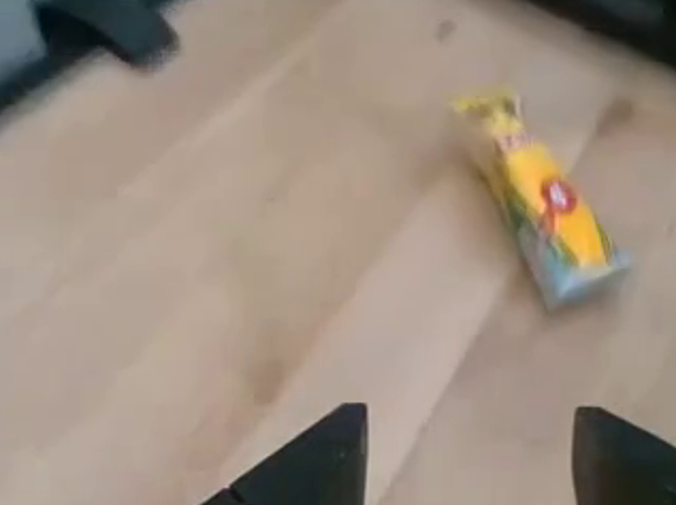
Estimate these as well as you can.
Tell me how wide the loose crayon box is. Give it in mm. Digits only.

29

length the loose crayon box please
Give it in mm. Digits only.

94

Depth to the loose crayon box, please. Give it in mm. Digits only.

259

